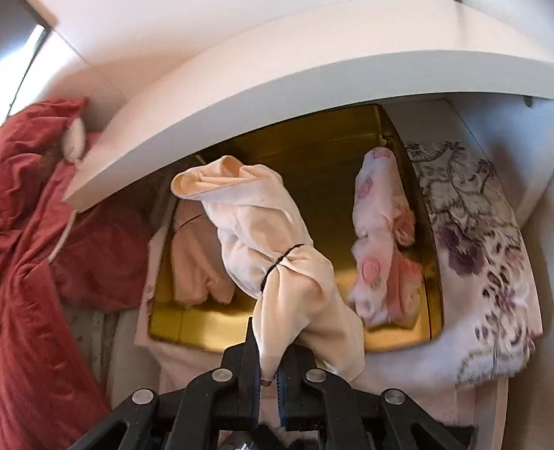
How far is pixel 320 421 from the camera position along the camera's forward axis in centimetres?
5.8

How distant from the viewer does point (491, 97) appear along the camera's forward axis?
0.271 metres

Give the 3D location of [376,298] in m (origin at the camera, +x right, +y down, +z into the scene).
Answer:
(0.078, 0.056, 0.221)

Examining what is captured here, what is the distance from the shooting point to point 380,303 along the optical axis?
22.1 centimetres

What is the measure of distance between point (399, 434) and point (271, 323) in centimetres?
4.9

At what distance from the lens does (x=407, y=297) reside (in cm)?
22.8

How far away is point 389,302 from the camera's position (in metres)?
0.224

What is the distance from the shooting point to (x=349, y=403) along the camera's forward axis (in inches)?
2.27

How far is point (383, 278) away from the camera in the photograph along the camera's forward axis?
22.6 centimetres

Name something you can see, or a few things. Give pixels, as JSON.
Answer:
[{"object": "white shelf", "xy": [310, 71]}, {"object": "peach cloth", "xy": [193, 266]}, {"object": "gold tray", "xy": [310, 158]}]

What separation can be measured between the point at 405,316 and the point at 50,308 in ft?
1.329

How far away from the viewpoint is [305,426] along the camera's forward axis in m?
0.059

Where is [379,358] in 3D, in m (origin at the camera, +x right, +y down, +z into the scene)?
(0.092, 0.116, 0.234)
